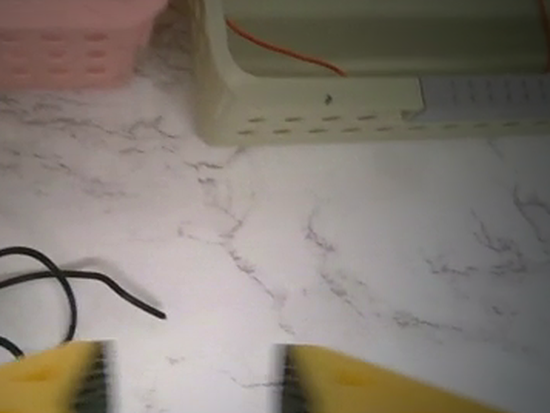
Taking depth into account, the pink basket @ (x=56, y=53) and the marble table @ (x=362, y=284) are sixteen centimetres apart.
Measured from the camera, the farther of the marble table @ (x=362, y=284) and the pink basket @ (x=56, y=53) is the marble table.
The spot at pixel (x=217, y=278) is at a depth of twenty-five centimetres.
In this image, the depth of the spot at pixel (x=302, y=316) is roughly twenty-five centimetres.
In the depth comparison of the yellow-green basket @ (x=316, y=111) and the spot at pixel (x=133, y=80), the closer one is the yellow-green basket @ (x=316, y=111).
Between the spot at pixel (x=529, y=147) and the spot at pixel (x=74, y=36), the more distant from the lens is the spot at pixel (x=529, y=147).
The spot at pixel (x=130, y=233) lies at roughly twenty-four centimetres from the camera.
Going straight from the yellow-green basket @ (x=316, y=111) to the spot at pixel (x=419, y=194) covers eleven centimetres.
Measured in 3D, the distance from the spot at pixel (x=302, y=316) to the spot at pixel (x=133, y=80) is twelve centimetres.
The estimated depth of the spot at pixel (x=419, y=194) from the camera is twenty-eight centimetres.
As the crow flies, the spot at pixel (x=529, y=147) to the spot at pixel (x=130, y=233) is nineteen centimetres.
